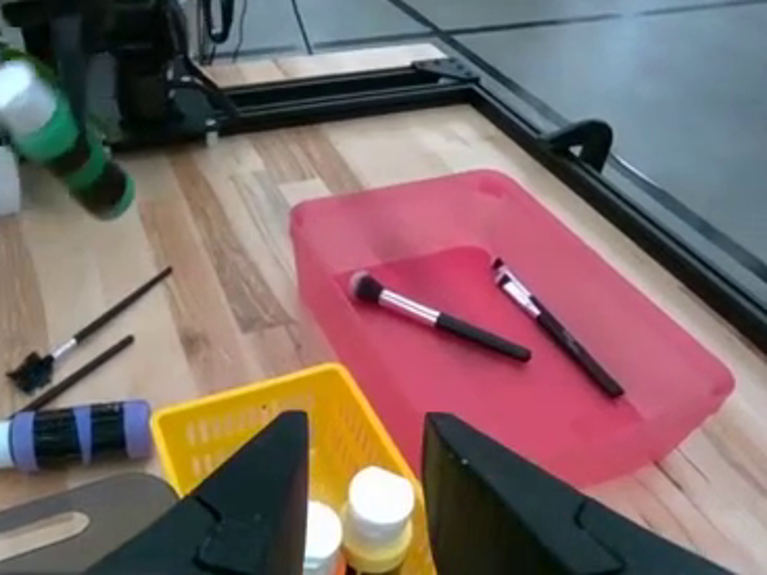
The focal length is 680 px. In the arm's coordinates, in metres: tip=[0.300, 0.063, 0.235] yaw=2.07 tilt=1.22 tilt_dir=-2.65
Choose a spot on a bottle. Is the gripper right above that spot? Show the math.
Bottle: at (65, 143)
Where the gripper would land: below the image
Gap right in the image ~ -0.131 m
Gap up in the image ~ 0.253 m
Image right, in the arm's axes = (cos(yaw), sin(yaw)) = (cos(2.07), sin(2.07)) = (-0.479, 0.878)
Image up, in the arm's axes = (-sin(yaw), cos(yaw)) = (-0.878, -0.479)
Move = gap right * image right + gap up * image up = -0.131 * (-0.479, 0.878) + 0.253 * (-0.878, -0.479) = (-0.159, -0.236) m
New position = tip + move = (0.300, 0.063) + (-0.159, -0.236) = (0.141, -0.173) m
Length of the move = sqrt((-0.159)**2 + (-0.236)**2) = 0.285 m
Lined up (within 0.02 m)? 0.285 >= 0.02, so no
